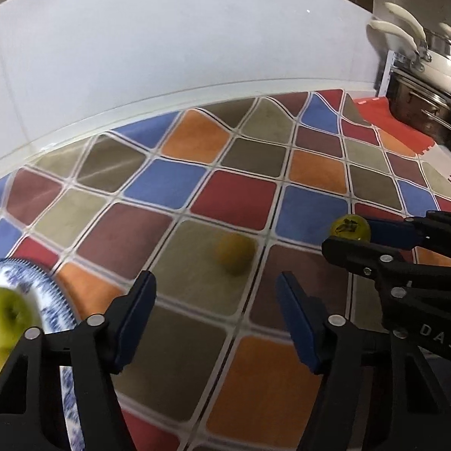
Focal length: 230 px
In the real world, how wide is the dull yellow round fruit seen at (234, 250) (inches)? about 1.1 in
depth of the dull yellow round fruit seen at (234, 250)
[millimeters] about 154 mm
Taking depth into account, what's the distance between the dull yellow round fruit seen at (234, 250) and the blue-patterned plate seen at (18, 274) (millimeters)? about 186 mm
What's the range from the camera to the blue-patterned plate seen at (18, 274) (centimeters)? about 14.5 cm
